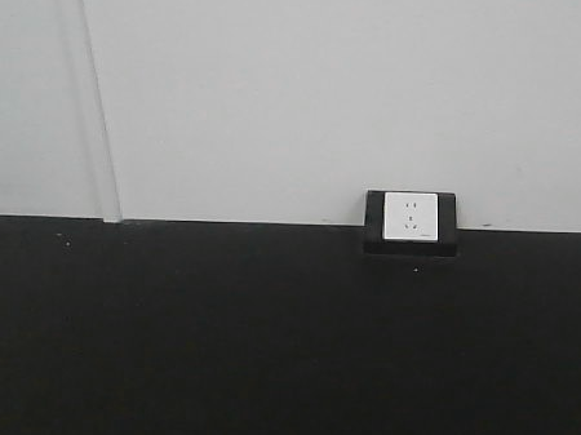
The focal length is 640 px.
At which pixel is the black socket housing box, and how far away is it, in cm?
(448, 242), 99.0 cm
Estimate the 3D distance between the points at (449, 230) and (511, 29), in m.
0.318
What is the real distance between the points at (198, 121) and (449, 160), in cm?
40.9
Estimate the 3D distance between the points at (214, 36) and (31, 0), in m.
0.279
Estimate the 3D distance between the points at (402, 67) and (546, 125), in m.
0.243
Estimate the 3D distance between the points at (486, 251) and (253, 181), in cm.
39.7
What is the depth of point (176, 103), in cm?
100.8
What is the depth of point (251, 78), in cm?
98.4
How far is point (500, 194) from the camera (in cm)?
104.0
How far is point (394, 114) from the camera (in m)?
1.000
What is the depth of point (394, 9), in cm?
92.8
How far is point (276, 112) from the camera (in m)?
1.005
